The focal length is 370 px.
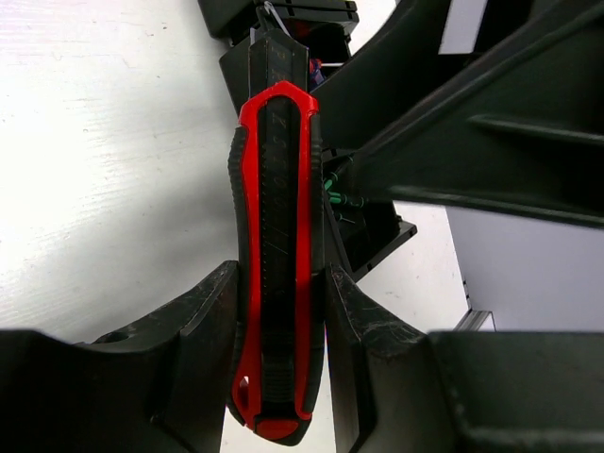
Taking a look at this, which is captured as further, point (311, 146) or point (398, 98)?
point (398, 98)

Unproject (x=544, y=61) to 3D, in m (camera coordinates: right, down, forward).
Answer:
(0.066, -0.044, 0.097)

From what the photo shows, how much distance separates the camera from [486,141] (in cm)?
10.2

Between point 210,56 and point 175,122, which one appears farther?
point 210,56

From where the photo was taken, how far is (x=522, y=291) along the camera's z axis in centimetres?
69.2

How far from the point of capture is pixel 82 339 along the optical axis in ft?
0.814

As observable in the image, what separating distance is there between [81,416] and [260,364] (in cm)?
9.2

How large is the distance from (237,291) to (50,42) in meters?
0.237

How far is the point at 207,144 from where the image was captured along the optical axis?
33.0 cm

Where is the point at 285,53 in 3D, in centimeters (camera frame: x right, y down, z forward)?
(-0.3, -6.1, 12.8)

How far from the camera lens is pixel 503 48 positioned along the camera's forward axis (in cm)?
9.6

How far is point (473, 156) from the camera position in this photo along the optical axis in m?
0.103

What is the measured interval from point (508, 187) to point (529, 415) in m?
0.096

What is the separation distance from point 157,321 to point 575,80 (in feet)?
0.416

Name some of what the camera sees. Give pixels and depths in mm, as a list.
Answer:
- red-handled cutter (278, 170): 129 mm

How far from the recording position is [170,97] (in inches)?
12.14

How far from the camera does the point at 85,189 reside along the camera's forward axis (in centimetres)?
25.7

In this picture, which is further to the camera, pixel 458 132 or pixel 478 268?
pixel 478 268
